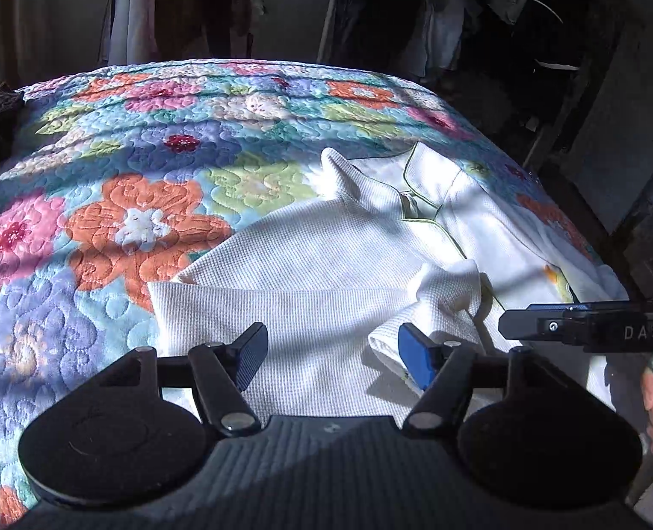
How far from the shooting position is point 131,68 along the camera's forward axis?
576mm

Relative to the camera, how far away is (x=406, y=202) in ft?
1.16

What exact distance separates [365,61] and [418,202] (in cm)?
90.3

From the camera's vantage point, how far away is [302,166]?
0.39 meters

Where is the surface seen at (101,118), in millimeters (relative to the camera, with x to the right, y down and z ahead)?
(-370, -236, 386)

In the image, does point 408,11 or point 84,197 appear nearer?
point 84,197

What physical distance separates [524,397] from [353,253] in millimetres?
239

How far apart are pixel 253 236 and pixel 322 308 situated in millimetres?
90

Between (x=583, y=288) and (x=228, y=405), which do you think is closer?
(x=228, y=405)

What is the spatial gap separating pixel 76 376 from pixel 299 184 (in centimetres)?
30.2

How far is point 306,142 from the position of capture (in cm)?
42.9

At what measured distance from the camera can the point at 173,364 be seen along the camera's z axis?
0.298 feet

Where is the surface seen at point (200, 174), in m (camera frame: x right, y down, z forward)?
(-0.144, -0.102, 0.334)

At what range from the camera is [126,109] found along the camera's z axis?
0.41 m

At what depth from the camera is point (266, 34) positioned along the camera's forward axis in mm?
916

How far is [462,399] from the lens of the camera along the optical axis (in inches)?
2.70

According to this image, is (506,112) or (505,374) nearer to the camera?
(505,374)

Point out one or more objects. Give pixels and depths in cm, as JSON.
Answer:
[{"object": "white shirt", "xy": [326, 264], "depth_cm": 28.0}, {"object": "flowered quilt", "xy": [125, 230], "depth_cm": 26.0}]
